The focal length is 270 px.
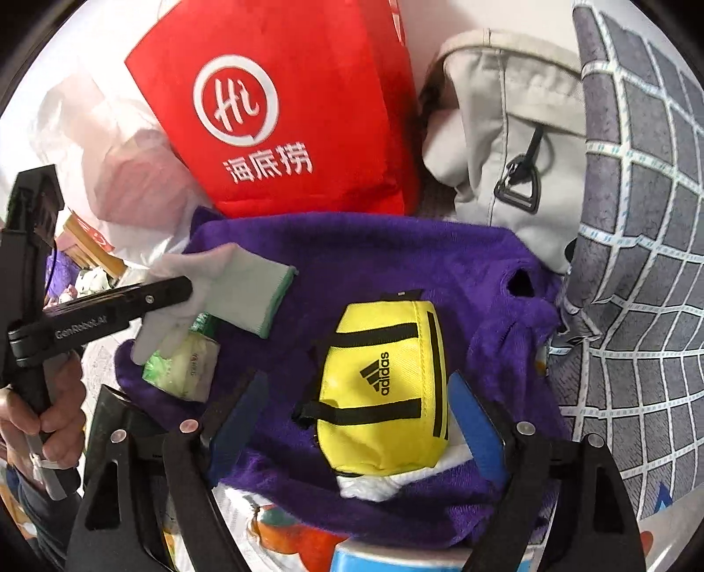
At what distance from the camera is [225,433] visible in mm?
69

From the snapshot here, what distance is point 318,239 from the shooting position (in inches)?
9.30

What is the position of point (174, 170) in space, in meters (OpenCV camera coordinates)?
(-0.230, -0.162, 0.254)

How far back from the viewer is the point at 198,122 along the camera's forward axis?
171 mm

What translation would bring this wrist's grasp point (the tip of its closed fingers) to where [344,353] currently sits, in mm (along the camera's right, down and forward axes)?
(-9, -4, 33)

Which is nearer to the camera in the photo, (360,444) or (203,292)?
(360,444)

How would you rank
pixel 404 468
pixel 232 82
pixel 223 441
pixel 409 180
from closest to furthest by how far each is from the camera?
1. pixel 223 441
2. pixel 404 468
3. pixel 232 82
4. pixel 409 180

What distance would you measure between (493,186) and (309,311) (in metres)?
0.169

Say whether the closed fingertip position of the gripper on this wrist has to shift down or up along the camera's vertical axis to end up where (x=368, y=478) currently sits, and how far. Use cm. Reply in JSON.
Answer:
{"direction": "down", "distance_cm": 5.7}

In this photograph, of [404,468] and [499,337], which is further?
[499,337]

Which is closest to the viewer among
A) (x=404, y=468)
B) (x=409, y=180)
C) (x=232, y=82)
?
(x=404, y=468)

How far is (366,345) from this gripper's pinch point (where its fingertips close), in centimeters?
3.3

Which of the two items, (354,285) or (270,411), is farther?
(354,285)

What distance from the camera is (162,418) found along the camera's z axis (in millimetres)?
154

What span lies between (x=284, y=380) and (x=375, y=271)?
111 mm

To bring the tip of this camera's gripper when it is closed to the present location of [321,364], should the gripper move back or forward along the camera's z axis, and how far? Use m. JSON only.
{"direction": "forward", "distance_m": 0.037}

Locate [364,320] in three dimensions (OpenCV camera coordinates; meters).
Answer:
(0.004, 0.013, 0.170)

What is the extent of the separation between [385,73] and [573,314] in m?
0.188

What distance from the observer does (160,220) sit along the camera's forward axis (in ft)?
0.842

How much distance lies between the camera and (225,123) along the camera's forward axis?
17.0 centimetres

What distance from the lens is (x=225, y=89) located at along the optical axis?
14.1 cm

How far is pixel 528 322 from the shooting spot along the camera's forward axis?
0.130m

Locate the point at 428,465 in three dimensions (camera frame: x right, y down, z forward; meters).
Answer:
(0.034, 0.080, 0.109)

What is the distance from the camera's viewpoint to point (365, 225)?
21.6 centimetres

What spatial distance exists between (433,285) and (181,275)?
191 millimetres

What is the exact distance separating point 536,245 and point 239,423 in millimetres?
205

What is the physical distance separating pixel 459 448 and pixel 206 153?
12.11 inches
